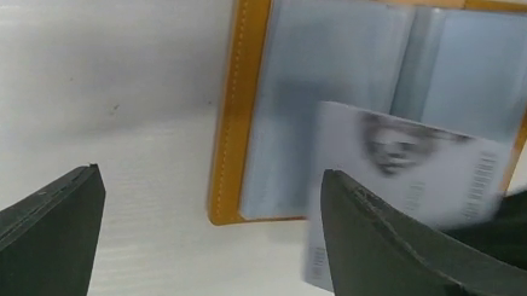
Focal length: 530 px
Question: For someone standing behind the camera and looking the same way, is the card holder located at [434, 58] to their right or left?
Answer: right

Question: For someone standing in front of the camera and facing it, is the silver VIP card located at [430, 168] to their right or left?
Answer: left

